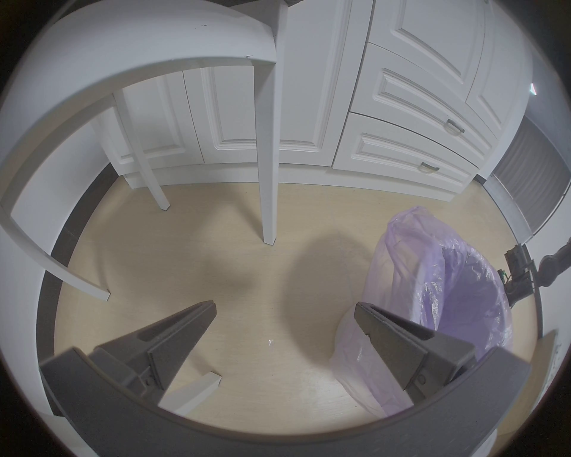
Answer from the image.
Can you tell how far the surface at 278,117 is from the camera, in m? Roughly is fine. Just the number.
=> 0.16
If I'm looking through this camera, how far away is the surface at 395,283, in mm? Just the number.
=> 118
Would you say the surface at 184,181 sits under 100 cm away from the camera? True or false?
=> True
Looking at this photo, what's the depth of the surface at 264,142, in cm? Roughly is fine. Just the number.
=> 18
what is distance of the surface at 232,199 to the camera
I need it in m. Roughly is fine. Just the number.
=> 0.47
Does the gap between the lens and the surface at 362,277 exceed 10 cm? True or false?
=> True
